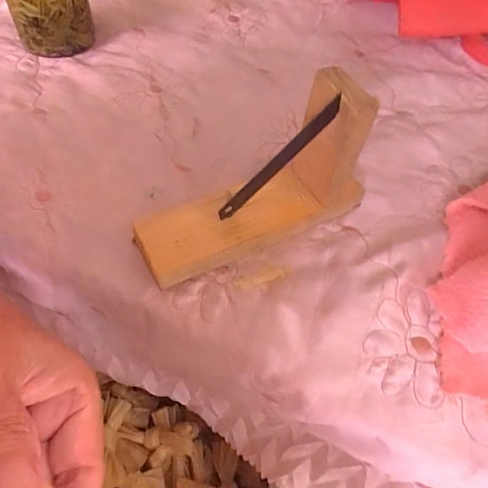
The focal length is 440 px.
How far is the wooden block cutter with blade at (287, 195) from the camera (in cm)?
26.6
